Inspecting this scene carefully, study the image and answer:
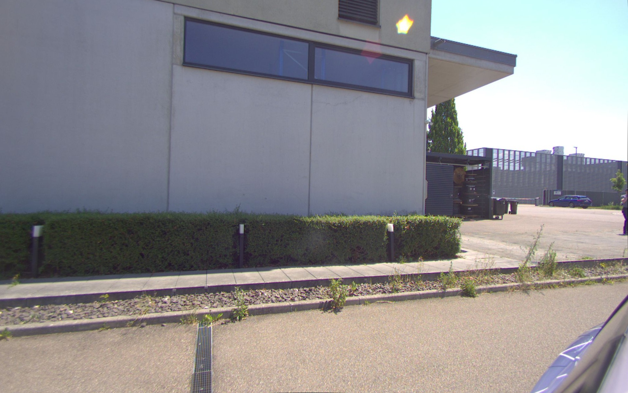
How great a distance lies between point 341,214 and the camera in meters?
6.52

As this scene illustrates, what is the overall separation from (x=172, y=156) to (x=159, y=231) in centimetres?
176

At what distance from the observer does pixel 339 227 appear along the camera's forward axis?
20.3 ft

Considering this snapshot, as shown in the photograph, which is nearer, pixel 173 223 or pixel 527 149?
pixel 173 223

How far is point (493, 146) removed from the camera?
5442 centimetres

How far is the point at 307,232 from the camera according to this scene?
5.94 m

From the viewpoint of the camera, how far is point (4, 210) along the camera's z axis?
557 centimetres

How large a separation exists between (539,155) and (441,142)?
46.0 meters

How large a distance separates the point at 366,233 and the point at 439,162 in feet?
43.5

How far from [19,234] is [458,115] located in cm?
2556

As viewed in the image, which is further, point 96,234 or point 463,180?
point 463,180

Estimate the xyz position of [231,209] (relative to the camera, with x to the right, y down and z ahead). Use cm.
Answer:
(-162, 34, 671)

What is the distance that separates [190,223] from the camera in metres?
5.31

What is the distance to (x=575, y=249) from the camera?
27.1 ft

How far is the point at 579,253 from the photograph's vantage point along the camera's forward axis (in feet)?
25.3

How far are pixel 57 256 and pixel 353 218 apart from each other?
4795mm

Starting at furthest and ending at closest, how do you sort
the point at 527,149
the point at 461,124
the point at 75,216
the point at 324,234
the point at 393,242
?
1. the point at 527,149
2. the point at 461,124
3. the point at 393,242
4. the point at 324,234
5. the point at 75,216

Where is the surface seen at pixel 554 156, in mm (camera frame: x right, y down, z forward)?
(44220, -6333, 58573)

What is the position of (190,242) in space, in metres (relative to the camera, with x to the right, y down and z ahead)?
(-1.95, 0.78, 5.31)

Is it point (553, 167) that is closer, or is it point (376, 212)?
point (376, 212)

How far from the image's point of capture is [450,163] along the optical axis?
18.1m

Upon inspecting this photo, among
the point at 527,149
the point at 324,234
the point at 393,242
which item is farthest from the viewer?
the point at 527,149

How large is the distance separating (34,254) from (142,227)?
147cm
